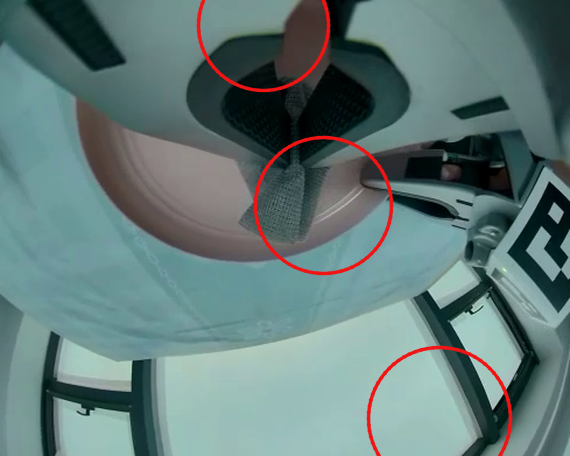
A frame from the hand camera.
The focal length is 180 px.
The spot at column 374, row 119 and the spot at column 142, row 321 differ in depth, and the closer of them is the spot at column 374, row 119.
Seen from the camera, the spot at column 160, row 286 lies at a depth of two hundred twenty millimetres.
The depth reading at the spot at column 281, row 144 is one hundred millimetres.
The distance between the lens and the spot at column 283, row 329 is four hundred fifty-eight millimetres.
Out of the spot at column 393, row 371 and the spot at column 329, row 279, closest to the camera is the spot at column 329, row 279.
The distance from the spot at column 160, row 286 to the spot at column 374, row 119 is two hundred ninety-seven millimetres.
